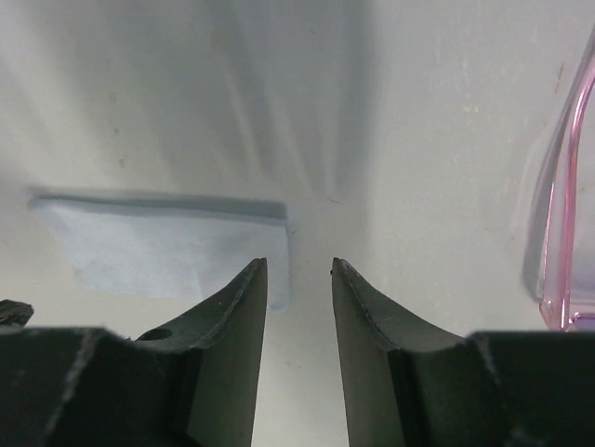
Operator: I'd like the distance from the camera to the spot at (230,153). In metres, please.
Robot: Around 0.158 metres
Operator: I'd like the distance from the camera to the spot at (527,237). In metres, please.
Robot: Around 0.153 metres
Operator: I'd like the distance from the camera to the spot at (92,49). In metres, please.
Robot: Around 0.144 metres
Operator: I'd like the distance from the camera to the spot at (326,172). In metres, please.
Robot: Around 0.155 metres
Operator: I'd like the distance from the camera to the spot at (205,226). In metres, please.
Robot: Around 0.182 metres
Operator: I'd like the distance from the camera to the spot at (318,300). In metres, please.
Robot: Around 0.197 metres
